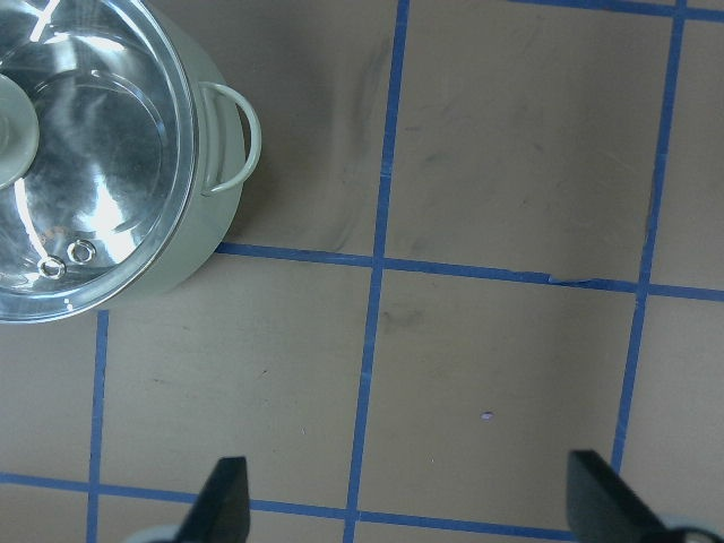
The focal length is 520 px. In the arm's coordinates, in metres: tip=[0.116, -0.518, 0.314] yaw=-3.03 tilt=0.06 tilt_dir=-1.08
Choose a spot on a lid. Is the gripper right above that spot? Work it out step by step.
Lid: pixel (94, 87)
Going straight down, the gripper lands at: (387, 323)
Offset right in the image ~ -0.223 m
Offset up in the image ~ 0.194 m
Image right, in the arm's axes = (cos(yaw), sin(yaw)) = (cos(-3.03), sin(-3.03)) = (-0.994, -0.111)
Image up, in the arm's axes = (-sin(yaw), cos(yaw)) = (0.111, -0.994)
Move = offset right * image right + offset up * image up = -0.223 * (-0.994, -0.111) + 0.194 * (0.111, -0.994) = (0.243, -0.168) m
Goal = tip + move = (0.116, -0.518) + (0.243, -0.168) = (0.359, -0.686) m
Length of the move = sqrt(0.243**2 + (-0.168)**2) = 0.295 m
Lined up (within 0.02 m)? 0.295 >= 0.02, so no
